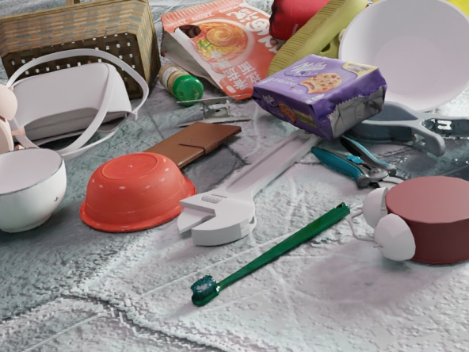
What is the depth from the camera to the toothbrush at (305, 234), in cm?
65.7
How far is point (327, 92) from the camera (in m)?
0.85
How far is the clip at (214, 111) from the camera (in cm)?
98.9
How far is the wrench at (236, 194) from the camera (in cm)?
79.2
